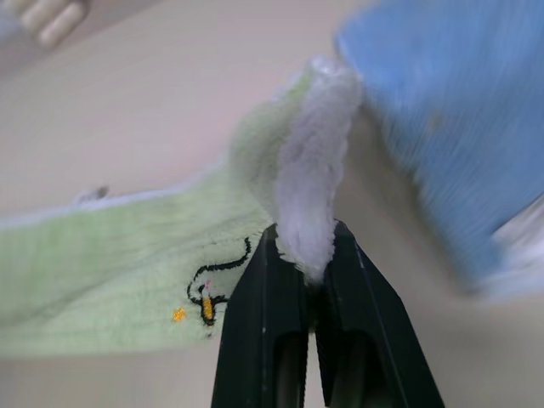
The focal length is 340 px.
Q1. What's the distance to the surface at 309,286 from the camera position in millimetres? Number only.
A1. 69

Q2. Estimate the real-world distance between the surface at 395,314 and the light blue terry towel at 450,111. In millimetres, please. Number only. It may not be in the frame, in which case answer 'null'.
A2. 120

